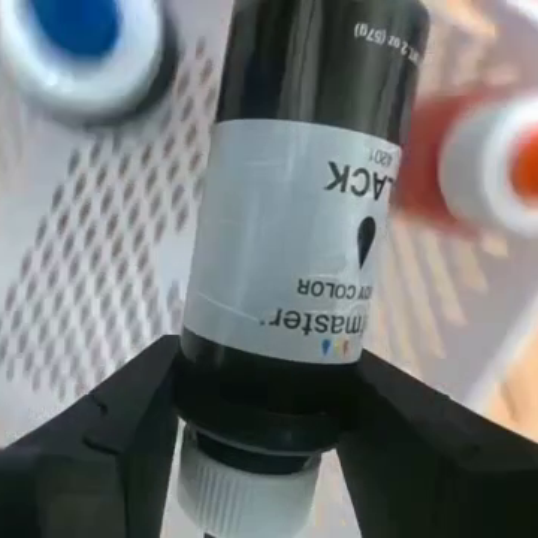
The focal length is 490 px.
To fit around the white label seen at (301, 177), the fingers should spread 1.2 in.
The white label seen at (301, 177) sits 2.9 in from the camera.
